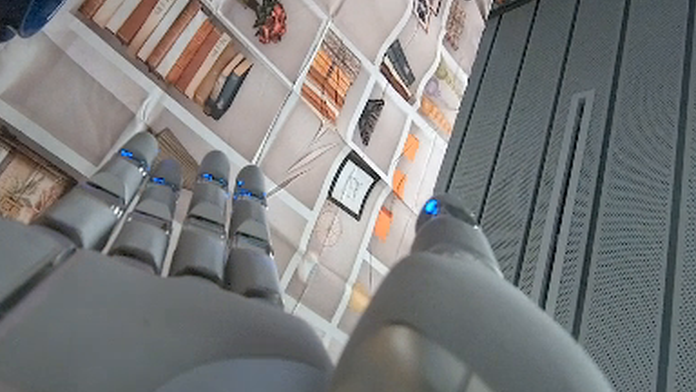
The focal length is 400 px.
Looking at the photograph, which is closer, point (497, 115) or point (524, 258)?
point (524, 258)

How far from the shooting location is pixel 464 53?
1148 millimetres

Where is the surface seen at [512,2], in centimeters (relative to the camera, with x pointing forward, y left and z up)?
(247.6, -89.9, 102.3)

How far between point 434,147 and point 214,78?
58.5 cm

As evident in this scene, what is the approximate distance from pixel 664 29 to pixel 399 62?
134.9 centimetres

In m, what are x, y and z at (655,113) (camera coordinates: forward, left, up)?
(1.604, -1.026, 0.268)

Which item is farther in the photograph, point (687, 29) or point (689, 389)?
point (687, 29)

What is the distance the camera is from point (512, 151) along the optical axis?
189.6 cm

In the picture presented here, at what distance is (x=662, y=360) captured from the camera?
4.014 feet

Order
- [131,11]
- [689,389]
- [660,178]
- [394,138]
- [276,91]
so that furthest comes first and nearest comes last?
[660,178] → [689,389] → [394,138] → [276,91] → [131,11]

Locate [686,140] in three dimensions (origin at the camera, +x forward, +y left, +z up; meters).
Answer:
(1.495, -1.037, 0.167)

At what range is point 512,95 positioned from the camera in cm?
207.9

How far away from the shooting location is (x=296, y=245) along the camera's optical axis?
74.3cm

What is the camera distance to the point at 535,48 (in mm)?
2158

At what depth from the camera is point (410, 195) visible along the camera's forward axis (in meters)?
0.967

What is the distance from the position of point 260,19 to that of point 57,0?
48.9 centimetres

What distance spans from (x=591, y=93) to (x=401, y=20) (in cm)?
117.5

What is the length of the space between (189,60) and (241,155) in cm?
16.8

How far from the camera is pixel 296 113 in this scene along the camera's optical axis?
752 mm

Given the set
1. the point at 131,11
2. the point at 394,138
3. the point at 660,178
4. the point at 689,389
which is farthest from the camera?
the point at 660,178

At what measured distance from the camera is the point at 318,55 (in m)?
0.800

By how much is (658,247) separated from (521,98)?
869mm
